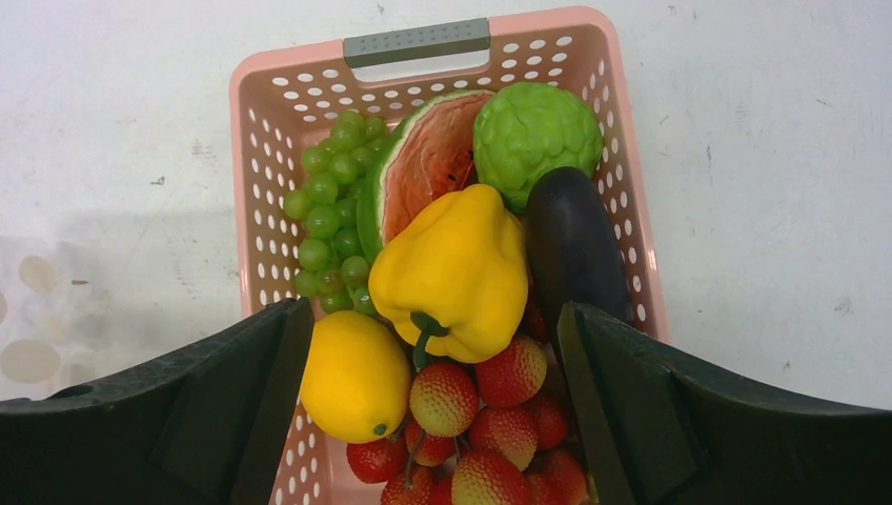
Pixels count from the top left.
Tell me if the fingertips are on the left or right side of the yellow round fruit at 358,376 as seen in the image.
right

Is it the basket at 549,46 or the pepper that is closer to the gripper's fingertips?
the pepper

For reaching the yellow round fruit at 358,376, does the pepper go up or down in the picture?
down

